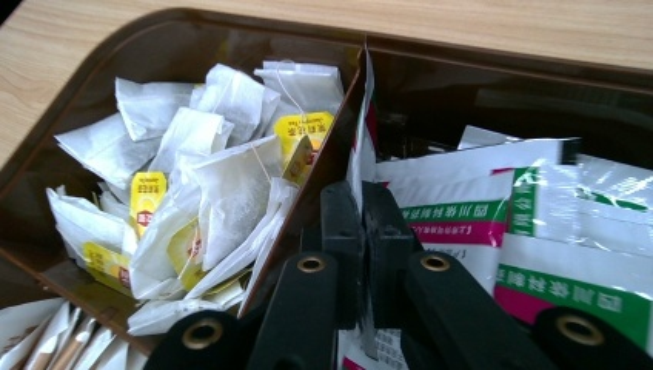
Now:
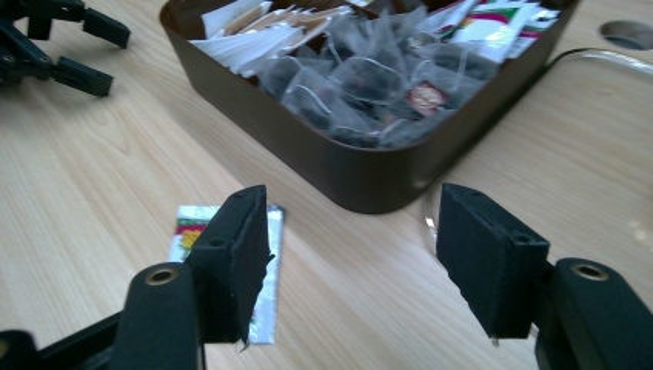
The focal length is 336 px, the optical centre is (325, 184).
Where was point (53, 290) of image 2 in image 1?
out of view
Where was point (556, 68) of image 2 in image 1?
out of view
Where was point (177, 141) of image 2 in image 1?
out of view
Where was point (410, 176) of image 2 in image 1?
out of view
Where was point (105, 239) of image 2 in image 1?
out of view
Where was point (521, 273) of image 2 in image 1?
on the gripper
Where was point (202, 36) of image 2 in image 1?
out of view
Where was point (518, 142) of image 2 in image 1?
out of view
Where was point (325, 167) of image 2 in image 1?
out of view
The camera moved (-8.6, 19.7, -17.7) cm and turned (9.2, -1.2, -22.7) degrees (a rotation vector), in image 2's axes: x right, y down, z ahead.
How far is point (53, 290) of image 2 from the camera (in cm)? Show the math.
In image 1: out of view, so can't triangulate
Depth ≈ 20.3 cm
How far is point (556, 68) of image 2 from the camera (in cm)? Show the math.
In image 1: out of view, so can't triangulate
Depth ≈ 28.4 cm
